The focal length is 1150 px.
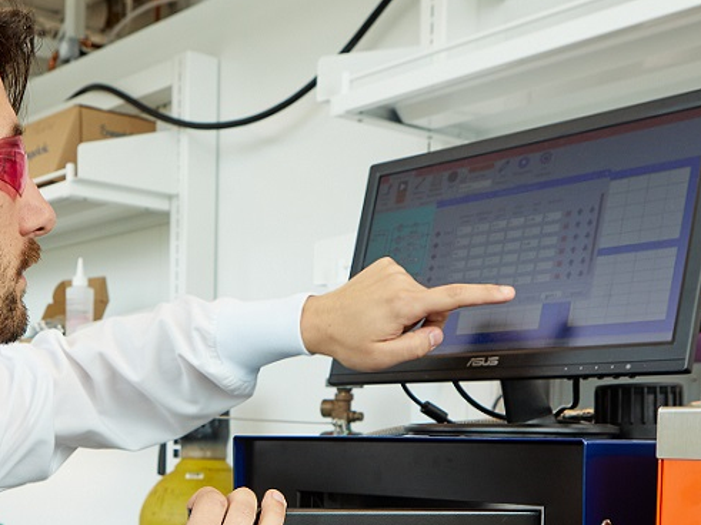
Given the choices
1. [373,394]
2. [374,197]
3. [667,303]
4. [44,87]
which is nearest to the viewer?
[667,303]

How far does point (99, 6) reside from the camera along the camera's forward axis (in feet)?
13.4

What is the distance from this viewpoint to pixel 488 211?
1.20 m

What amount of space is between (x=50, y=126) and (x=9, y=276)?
121cm

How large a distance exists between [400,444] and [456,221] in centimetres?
28

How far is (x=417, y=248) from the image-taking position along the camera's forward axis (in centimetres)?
125

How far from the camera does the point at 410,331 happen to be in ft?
3.80

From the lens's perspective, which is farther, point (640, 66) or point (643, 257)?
point (640, 66)

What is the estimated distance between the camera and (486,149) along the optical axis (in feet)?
4.00

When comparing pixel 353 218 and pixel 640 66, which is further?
pixel 353 218

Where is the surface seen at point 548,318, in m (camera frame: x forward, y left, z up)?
(1.11, -0.18, -0.05)

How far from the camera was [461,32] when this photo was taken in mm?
1609

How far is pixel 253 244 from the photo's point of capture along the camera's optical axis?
2100 millimetres

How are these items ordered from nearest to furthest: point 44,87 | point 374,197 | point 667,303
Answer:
point 667,303 → point 374,197 → point 44,87

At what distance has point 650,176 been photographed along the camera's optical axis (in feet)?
3.53

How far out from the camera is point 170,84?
2.21 m

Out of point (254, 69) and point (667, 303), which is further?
point (254, 69)

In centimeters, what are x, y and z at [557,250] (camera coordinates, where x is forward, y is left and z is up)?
(113, -19, 1)

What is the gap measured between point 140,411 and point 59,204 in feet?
3.01

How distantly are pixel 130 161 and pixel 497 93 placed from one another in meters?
0.86

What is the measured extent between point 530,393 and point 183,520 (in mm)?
861

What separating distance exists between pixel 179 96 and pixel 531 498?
1.42 metres

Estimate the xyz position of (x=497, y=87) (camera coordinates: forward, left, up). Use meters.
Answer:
(1.42, -0.17, 0.21)
